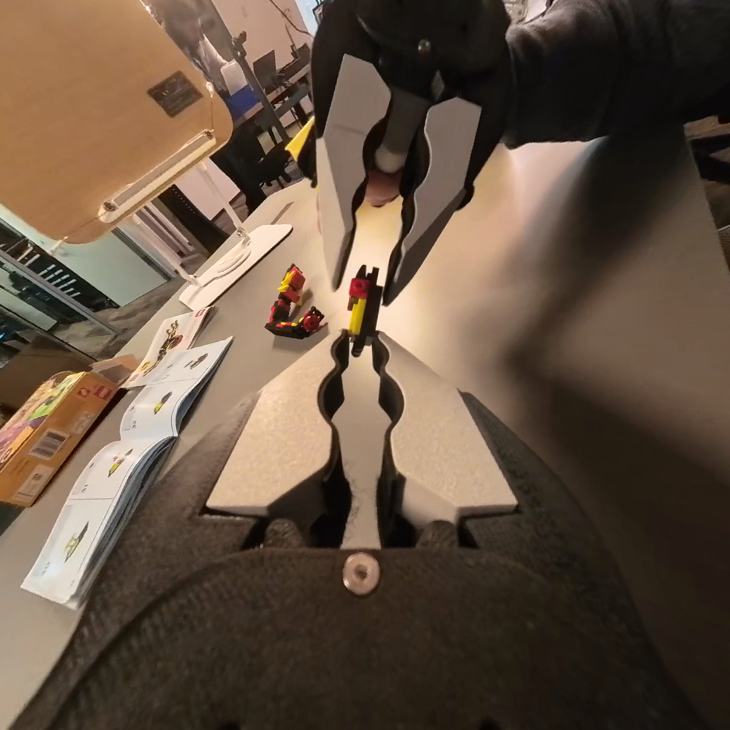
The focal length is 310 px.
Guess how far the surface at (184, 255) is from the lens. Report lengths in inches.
170.1 inches
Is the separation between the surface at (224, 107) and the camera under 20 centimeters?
No
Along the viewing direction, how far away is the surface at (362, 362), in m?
0.250 meters
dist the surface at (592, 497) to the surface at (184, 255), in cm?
520.5 centimeters
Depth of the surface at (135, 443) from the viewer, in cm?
30.6 centimeters
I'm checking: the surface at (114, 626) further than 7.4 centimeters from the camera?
No
